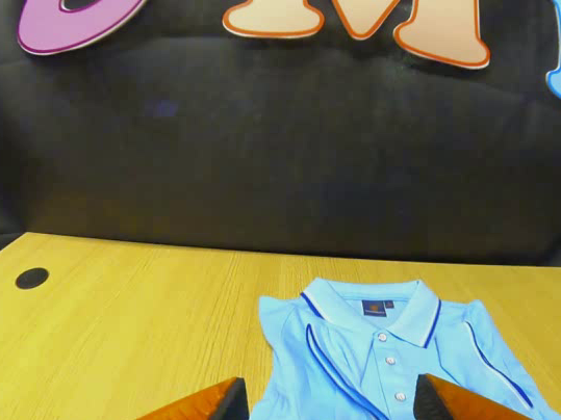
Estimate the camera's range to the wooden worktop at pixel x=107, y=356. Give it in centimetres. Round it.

It's roughly 24 cm from the lens.

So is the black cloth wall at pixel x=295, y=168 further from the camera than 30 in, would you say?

No

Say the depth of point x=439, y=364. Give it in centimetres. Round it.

Approximately 24 cm.

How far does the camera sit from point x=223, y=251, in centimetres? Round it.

I'd estimate 45 cm.

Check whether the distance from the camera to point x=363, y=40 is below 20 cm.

No

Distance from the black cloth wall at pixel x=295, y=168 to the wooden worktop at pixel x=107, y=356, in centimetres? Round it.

Just about 31 cm.

